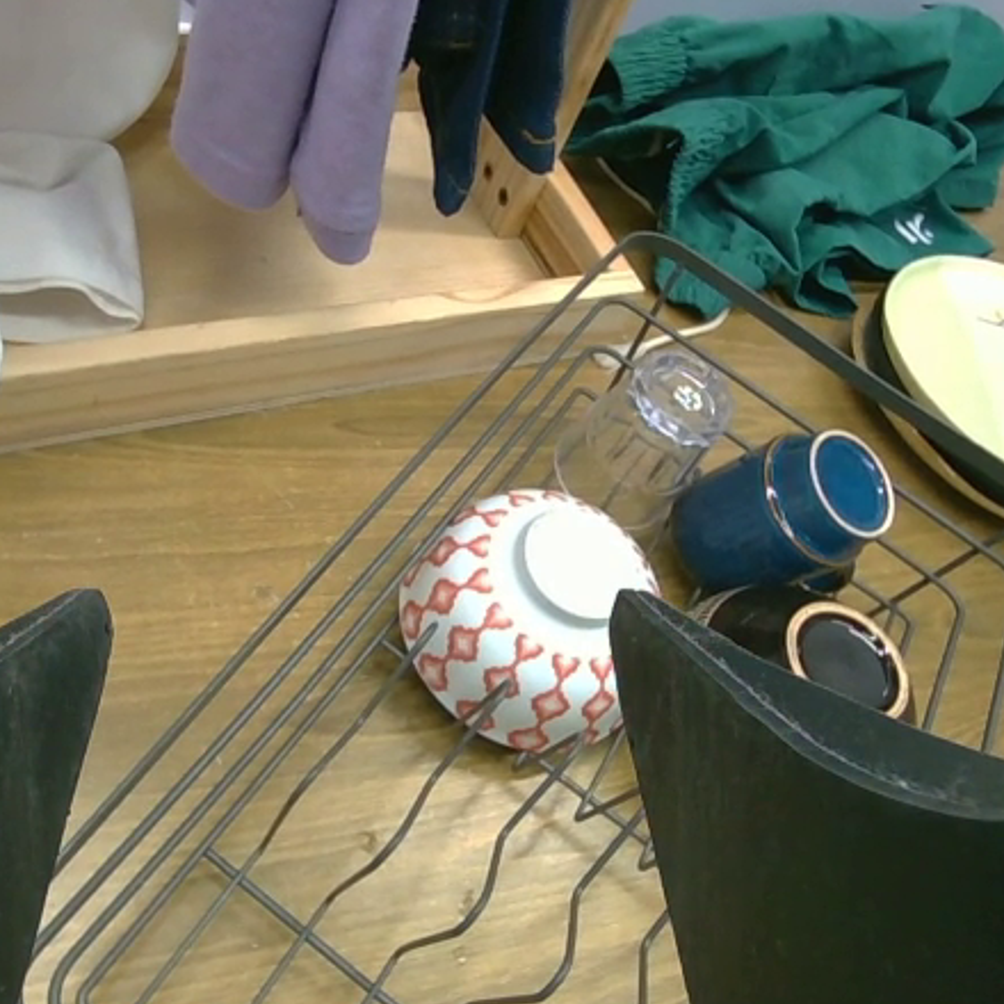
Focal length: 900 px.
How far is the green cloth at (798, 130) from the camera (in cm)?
57.1
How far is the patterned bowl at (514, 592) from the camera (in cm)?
37.0
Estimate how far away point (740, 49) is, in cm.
55.6
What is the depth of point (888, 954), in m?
0.07
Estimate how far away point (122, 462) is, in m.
0.41
